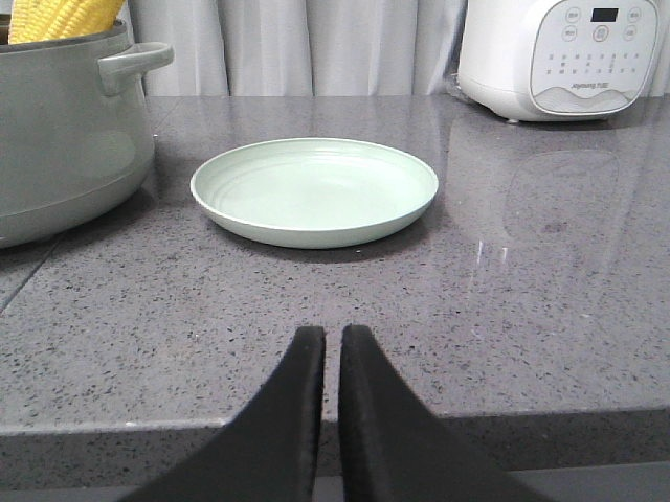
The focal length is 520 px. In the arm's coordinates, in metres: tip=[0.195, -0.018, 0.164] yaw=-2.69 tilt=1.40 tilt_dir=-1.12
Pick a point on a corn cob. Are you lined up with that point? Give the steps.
Corn cob: at (38, 20)
Going straight down, the gripper lands: below the picture
Gap right in the picture: about -0.210 m
Gap up in the picture: about 0.315 m
Picture right, in the arm's axes = (cos(yaw), sin(yaw)) = (cos(-2.69), sin(-2.69)) = (-0.900, -0.436)
Picture up, in the arm's axes = (-sin(yaw), cos(yaw)) = (0.436, -0.900)
Move = gap right * picture right + gap up * picture up = -0.210 * (-0.900, -0.436) + 0.315 * (0.436, -0.900) = (0.326, -0.192) m
Goal = tip + move = (0.195, -0.018) + (0.326, -0.192) = (0.521, -0.210) m
Distance to move = sqrt(0.326^2 + (-0.192)^2) = 0.378 m
Lined up (within 0.02 m)? 0.378 >= 0.02, so no
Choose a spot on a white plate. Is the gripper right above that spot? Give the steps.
White plate: at (300, 192)
Going straight down, the gripper lands: below the picture
Gap right in the picture: about -0.023 m
Gap up in the picture: about 0.317 m
Picture right, in the arm's axes = (cos(yaw), sin(yaw)) = (cos(-2.69), sin(-2.69)) = (-0.900, -0.436)
Picture up, in the arm's axes = (-sin(yaw), cos(yaw)) = (0.436, -0.900)
Move = gap right * picture right + gap up * picture up = -0.023 * (-0.900, -0.436) + 0.317 * (0.436, -0.900) = (0.159, -0.275) m
Goal = tip + move = (0.195, -0.018) + (0.159, -0.275) = (0.354, -0.293) m
Distance to move = sqrt(0.159^2 + (-0.275)^2) = 0.318 m
Lined up (within 0.02 m)? 0.318 >= 0.02, so no
